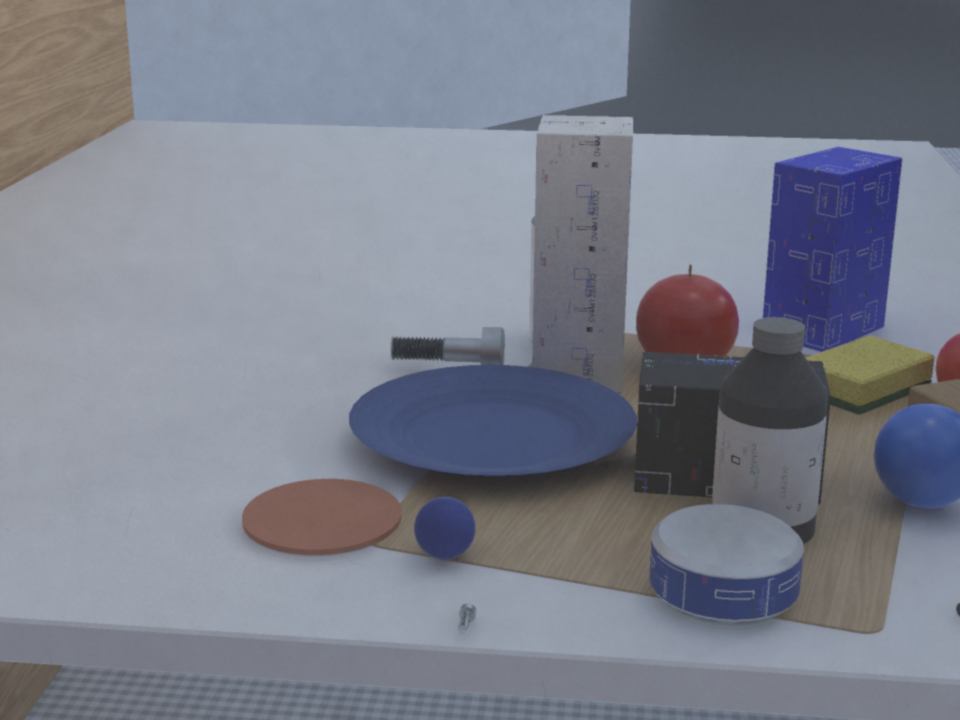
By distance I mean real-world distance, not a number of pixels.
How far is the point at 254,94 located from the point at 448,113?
991mm

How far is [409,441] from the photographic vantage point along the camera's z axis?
997 mm

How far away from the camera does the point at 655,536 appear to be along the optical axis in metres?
0.803

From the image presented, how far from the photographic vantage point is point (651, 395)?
35.72 inches

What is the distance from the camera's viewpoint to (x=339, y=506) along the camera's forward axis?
0.902 m

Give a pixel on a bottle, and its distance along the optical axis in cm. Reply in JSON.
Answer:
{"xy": [772, 429], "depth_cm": 83.2}

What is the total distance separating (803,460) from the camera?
0.842 m

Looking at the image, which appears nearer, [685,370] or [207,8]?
[685,370]

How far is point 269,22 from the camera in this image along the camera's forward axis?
465.6 cm

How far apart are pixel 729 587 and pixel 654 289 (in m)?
0.404

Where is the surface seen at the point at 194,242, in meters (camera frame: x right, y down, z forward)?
(-0.303, -0.125, 1.506)

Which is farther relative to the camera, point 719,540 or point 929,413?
point 929,413

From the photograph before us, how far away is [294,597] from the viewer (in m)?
0.805

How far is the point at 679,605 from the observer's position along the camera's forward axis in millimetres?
782

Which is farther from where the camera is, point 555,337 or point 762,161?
point 762,161

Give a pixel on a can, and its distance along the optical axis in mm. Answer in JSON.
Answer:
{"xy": [726, 563], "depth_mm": 769}

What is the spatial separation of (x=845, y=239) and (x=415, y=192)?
2.225ft

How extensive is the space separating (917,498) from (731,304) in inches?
10.82

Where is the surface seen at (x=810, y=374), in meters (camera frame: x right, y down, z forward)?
(0.196, 0.009, 0.840)
